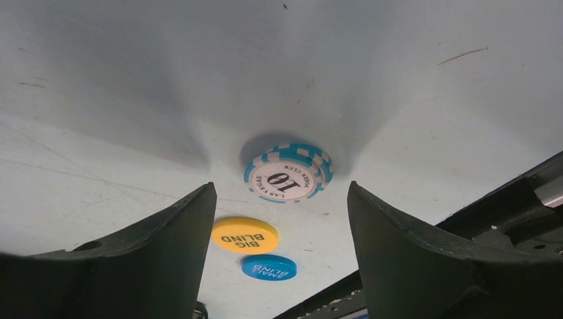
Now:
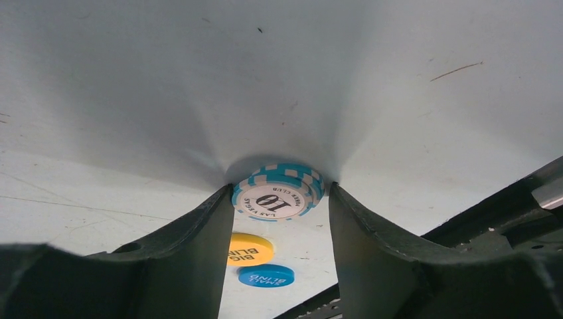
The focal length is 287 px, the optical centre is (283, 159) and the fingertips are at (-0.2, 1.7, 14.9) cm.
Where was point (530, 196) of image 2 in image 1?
[532, 194]
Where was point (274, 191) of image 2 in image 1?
[286, 169]
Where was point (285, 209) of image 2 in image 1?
[294, 190]
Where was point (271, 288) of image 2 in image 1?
[273, 281]
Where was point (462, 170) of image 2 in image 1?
[466, 160]
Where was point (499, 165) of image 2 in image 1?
[501, 157]
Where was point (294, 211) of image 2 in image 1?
[303, 193]
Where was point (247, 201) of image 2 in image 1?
[259, 178]
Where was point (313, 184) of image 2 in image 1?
[323, 165]
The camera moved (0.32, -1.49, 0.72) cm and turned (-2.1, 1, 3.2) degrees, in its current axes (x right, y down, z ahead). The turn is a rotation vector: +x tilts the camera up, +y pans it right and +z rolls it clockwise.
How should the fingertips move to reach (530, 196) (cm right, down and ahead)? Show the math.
In image 1: (532, 194)
Lens distortion: small
Without the rotation = (532, 194) rotated by (2.1, -1, -3.2) degrees = (524, 169)
Shift in y = 169 − 196 = -27 px
Pixels from centre = 169 − 159 = 10 px
Depth = (focal length × move down − pixels from centre × move ahead) / shift = (287 × (-1.49) − 10 × 0.72) / (-27) = (-427.63 − 7.2) / (-27) = -434.83 / (-27) = 16.1 cm
Right of the camera = (x − centre x) × depth / focal length = (530 − 283) × 16.1 / 287 = 13.9 cm
Down from the camera = (y − centre y) × depth / focal length = (196 − 159) × 16.1 / 287 = 2.1 cm
From the fingertips = (right, down, depth) − fingertips = (13.9, 2.1, 16.1) − (-0.2, 1.7, 14.9) = (14.1, 0.4, 1.2) cm
Would closing now pinch that exact spot? no
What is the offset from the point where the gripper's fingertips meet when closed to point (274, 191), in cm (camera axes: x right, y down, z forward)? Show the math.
In image 1: (286, 169)
Lens distortion: small
Without the rotation = (286, 169) rotated by (2.1, -1, -3.2) degrees = (281, 158)
Shift in y = 158 − 191 = -33 px
Pixels from centre = 158 − 159 = -1 px
Depth = (focal length × move down − pixels from centre × move ahead) / shift = (287 × (-1.49) − (-1) × 0.72) / (-33) = (-427.63 − (-0.72)) / (-33) = -426.91 / (-33) = 12.9 cm
Right of the camera = (x − centre x) × depth / focal length = (274 − 283) × 12.9 / 287 = -0.4 cm
Down from the camera = (y − centre y) × depth / focal length = (191 − 159) × 12.9 / 287 = 1.4 cm
From the fingertips = (right, down, depth) − fingertips = (-0.4, 1.4, 12.9) − (-0.2, 1.7, 14.9) = (-0.2, -0.3, -2.0) cm
Would closing now pinch that exact spot? maybe
